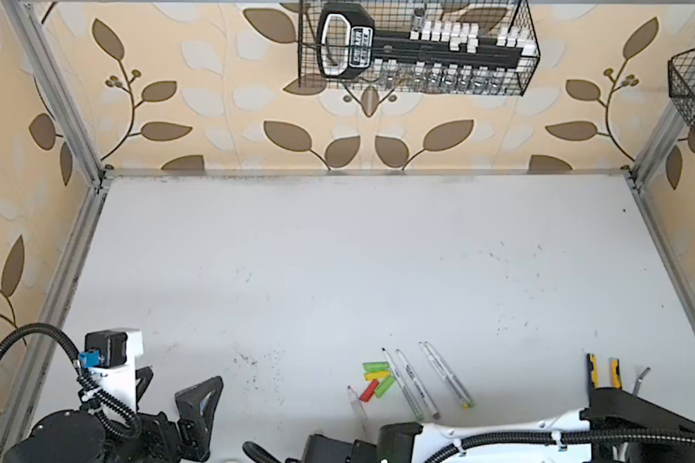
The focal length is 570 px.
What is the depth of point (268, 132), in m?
1.204
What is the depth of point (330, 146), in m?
1.232
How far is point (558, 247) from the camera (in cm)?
110.9
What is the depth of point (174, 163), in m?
1.264
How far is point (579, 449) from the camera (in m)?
0.465
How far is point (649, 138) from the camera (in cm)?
119.1
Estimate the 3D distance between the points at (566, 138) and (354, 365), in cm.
66.8
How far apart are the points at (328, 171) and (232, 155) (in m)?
0.216
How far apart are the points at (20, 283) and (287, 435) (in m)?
0.550
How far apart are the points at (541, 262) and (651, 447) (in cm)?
64.0
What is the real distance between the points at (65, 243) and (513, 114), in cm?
96.0
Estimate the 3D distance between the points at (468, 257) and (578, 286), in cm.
20.4
